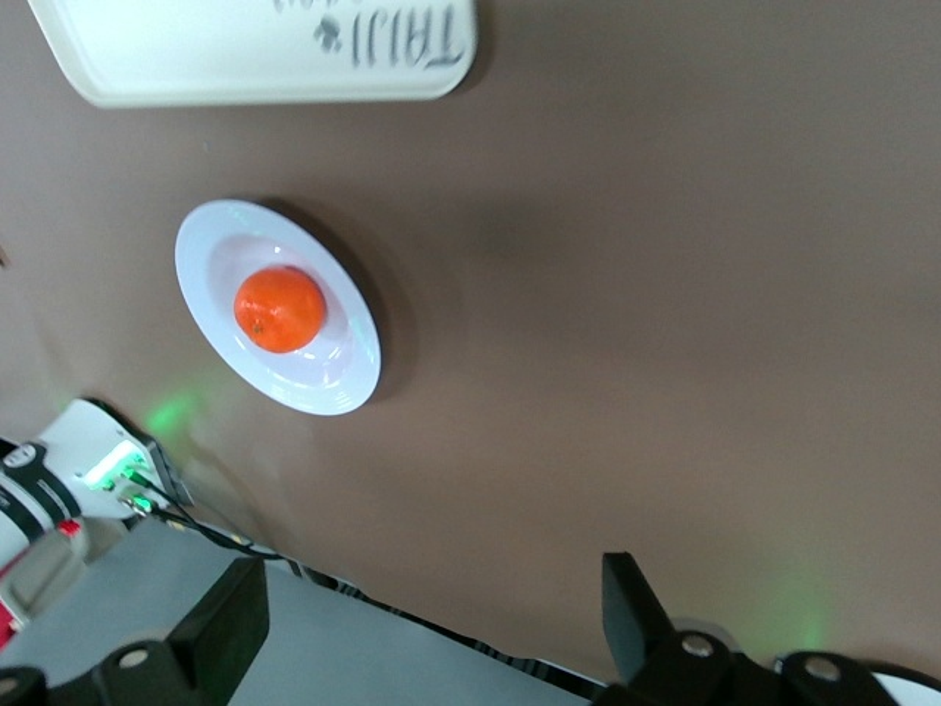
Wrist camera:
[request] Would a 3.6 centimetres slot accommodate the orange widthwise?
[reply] No.
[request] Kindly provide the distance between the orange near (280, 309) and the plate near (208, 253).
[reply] 9.9 centimetres.
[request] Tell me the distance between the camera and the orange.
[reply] 47.0 centimetres.
